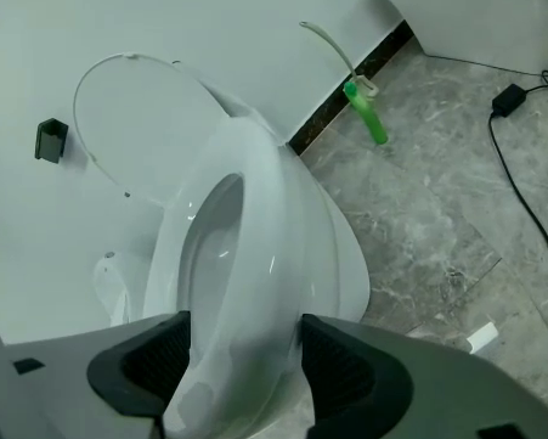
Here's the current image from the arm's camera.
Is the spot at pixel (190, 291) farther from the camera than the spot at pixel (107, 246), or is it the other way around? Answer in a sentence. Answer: The spot at pixel (107, 246) is further.
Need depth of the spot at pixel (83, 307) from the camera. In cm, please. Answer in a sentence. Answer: The depth is 82.8 cm.
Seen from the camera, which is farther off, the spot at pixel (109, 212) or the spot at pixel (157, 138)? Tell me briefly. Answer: the spot at pixel (109, 212)
